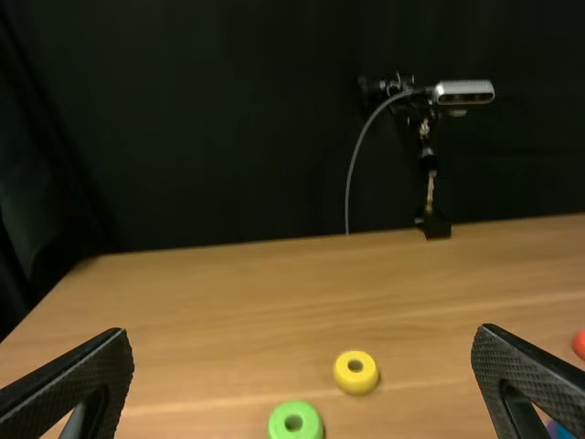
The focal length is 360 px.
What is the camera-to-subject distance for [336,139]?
0.721 meters

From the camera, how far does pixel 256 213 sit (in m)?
0.781

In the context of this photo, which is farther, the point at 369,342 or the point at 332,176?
the point at 332,176

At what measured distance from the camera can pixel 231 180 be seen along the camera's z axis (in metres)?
0.746

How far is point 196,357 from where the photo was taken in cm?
43.6

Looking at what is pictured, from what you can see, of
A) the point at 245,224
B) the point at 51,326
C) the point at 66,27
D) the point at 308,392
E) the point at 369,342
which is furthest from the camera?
the point at 245,224

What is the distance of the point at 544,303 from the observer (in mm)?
476

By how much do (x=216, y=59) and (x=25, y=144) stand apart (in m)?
0.345

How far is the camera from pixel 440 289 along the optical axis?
521 mm

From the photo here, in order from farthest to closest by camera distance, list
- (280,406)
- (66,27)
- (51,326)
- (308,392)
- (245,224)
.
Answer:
(245,224) > (66,27) > (51,326) > (308,392) > (280,406)

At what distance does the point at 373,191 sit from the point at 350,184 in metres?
0.052

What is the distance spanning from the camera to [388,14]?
2.112 feet

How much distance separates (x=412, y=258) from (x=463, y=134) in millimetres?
319

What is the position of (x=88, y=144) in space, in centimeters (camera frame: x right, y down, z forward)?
(-40.5, -14.2, 69.4)

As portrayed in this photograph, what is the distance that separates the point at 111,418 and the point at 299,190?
70.0cm

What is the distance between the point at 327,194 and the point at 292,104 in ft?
0.657

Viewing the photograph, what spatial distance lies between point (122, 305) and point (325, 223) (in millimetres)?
436

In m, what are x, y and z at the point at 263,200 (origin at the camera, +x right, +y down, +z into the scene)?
(-0.068, -0.036, 0.769)

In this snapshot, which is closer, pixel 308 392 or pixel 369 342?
pixel 308 392

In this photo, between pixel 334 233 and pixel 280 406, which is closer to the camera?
pixel 280 406

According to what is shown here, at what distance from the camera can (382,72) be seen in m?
0.683

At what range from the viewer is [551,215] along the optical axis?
2.656 feet

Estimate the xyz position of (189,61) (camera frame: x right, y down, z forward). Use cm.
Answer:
(-19.3, -28.5, 64.8)
